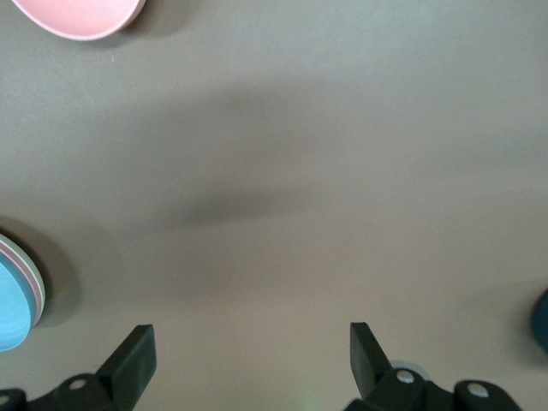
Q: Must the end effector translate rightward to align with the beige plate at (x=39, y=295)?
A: No.
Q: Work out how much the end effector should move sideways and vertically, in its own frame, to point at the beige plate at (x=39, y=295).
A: Left 31.4 cm; down 9.7 cm.
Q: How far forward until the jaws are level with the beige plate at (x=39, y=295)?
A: Around 28.4 cm.
